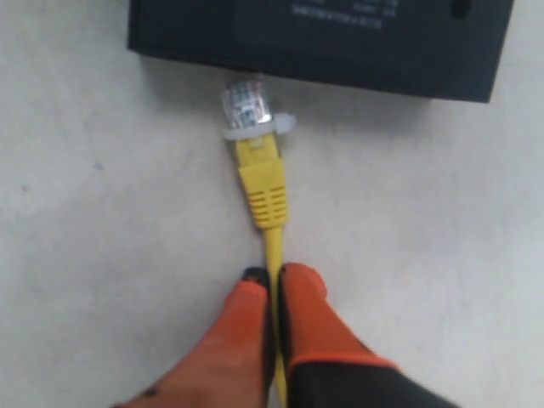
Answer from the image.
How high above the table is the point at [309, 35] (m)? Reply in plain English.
It's 0.024 m up.
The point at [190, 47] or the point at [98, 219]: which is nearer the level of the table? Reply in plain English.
The point at [98, 219] is lower.
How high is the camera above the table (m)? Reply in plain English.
The camera is at 0.110 m.
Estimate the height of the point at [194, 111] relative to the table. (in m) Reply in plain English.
It's 0.000 m up.
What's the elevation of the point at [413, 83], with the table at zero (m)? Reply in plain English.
It's 0.025 m up.
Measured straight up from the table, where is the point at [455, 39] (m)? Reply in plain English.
It's 0.024 m up.
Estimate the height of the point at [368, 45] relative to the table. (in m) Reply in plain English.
Its height is 0.024 m.
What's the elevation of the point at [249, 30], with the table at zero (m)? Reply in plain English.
It's 0.024 m up.
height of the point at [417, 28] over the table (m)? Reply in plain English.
It's 0.024 m up.
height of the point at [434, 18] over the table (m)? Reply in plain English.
It's 0.024 m up.
